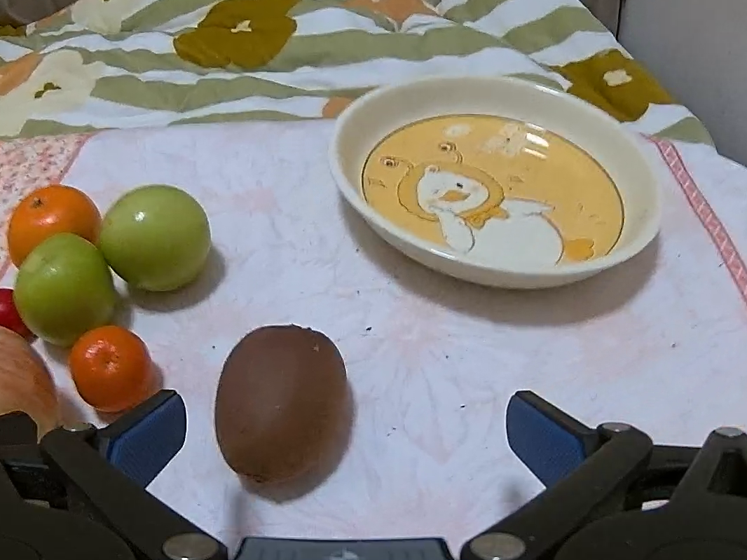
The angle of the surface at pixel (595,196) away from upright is 86°.
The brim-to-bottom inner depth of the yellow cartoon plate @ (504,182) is 3.0cm.
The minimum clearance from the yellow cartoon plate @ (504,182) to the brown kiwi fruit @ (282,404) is 5.9cm.
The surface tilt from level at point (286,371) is 6°.
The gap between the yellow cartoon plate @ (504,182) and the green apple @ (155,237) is 6.9cm.
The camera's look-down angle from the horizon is 48°.
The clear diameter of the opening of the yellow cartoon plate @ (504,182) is 19.1cm.
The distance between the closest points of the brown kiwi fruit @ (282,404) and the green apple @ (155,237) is 5.9cm.
